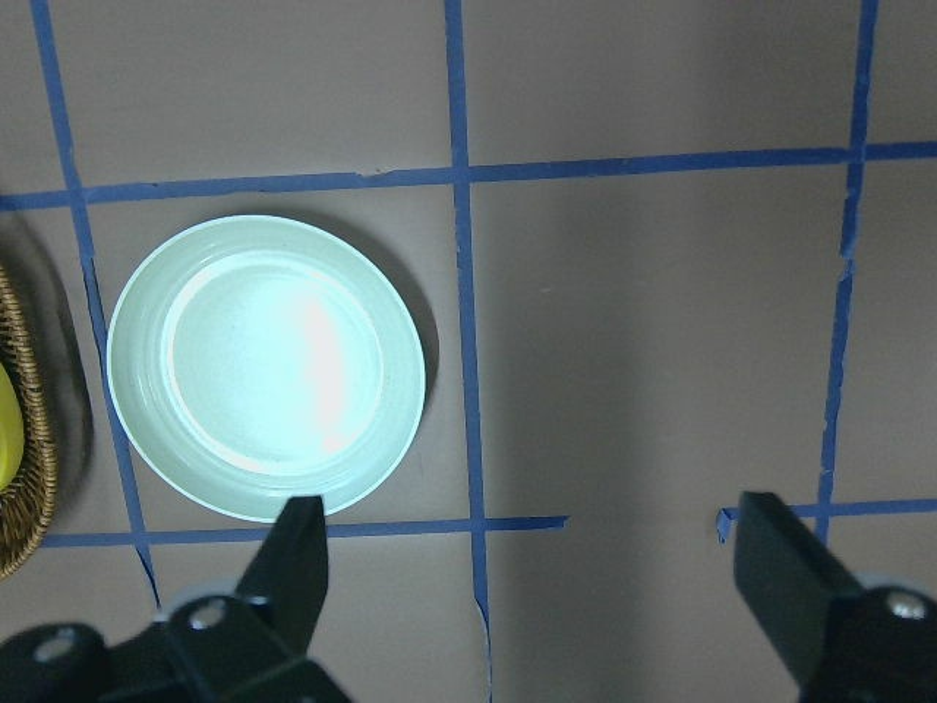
The axial distance from the jaws to the mint-green plate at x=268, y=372 is 28 cm.
Measured left/right from the fingertips, the mint-green plate sits 16 cm to the left.
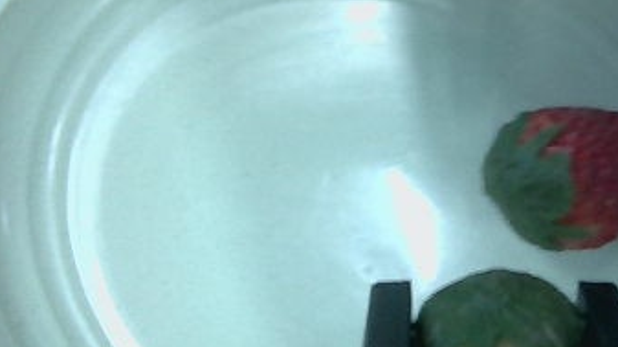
The axial distance from the jaws to the mint-green plate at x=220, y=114 is 5 cm.
Measured left/right from the fingertips, the mint-green plate sits 6 cm to the left.
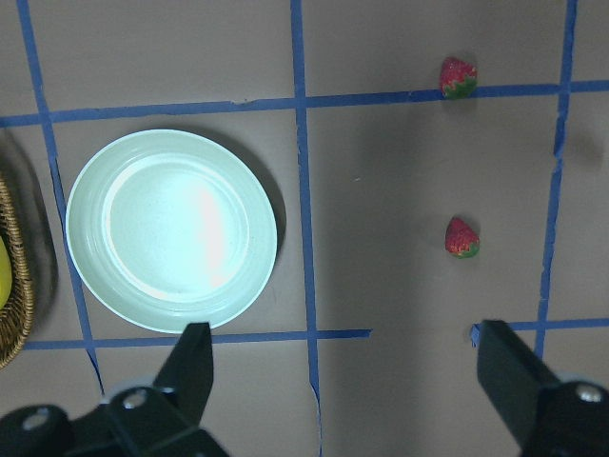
The axial distance from the jaws to the mint-green plate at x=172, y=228 is 27 cm.
Measured left/right from the fingertips, the mint-green plate sits 15 cm to the left.
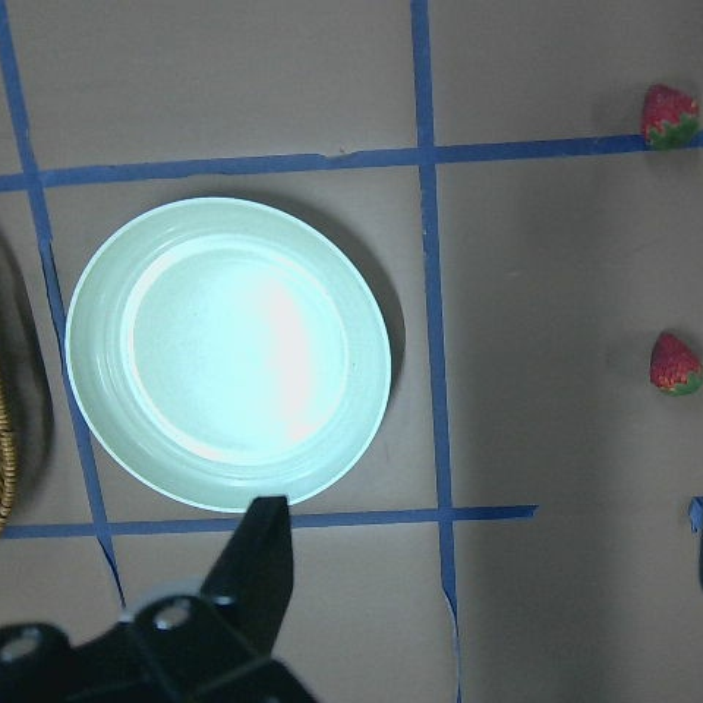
The axial distance from the jaws to the mint-green plate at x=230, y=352 is 27 cm.
Measured left/right from the fingertips, the mint-green plate sits 15 cm to the left.
